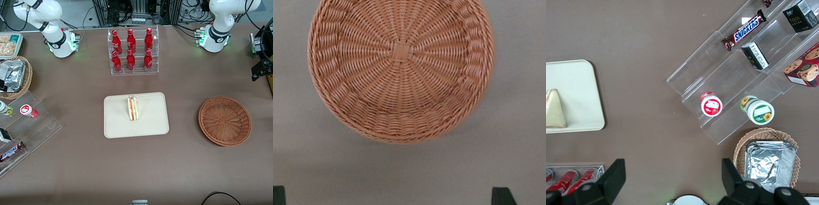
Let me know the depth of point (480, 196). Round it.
66 cm.
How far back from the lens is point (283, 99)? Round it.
62 cm.
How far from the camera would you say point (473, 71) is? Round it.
56 cm.
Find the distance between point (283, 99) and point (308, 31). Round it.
13 cm.
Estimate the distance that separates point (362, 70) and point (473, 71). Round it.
19 cm.
